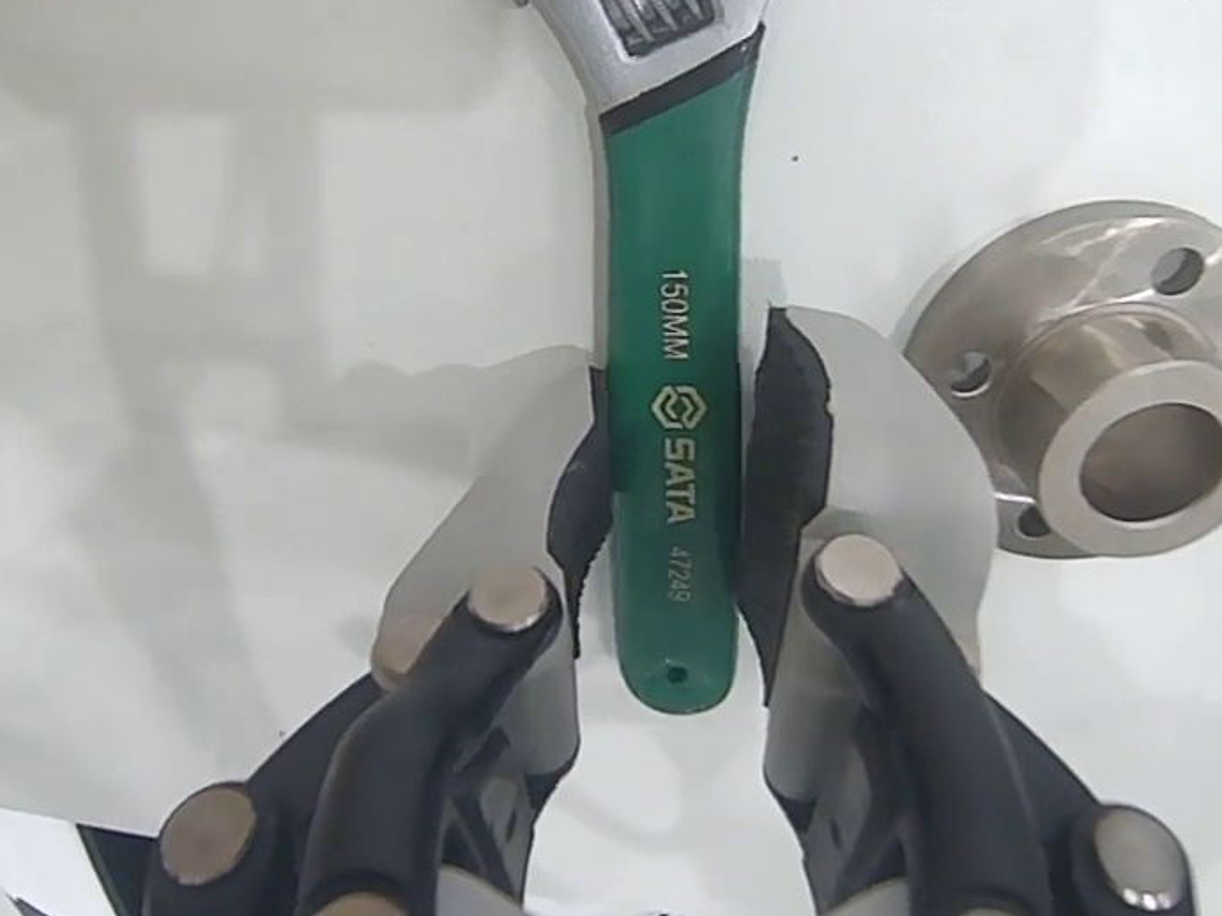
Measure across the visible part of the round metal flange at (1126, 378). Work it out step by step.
Real span ~ 4.9 cm
Endpoints: (1040, 216), (1208, 533)
Span in the image = sqrt((1208 - 1040)**2 + (533 - 216)**2) = 359 px
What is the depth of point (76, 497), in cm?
14.7
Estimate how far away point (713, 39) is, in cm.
9.9
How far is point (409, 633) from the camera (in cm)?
8.5
